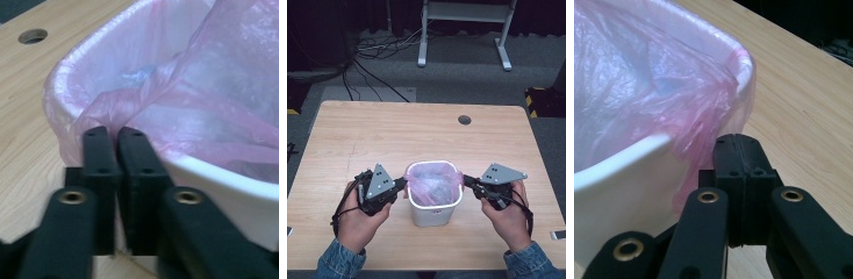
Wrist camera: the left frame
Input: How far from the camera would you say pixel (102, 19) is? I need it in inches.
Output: 19.7
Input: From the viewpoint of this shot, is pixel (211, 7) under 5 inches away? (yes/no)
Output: no
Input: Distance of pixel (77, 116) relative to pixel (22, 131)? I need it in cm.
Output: 23.5
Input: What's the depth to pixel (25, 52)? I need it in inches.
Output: 17.3
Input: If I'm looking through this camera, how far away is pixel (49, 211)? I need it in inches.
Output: 2.6
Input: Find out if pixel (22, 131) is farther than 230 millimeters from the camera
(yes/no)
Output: yes
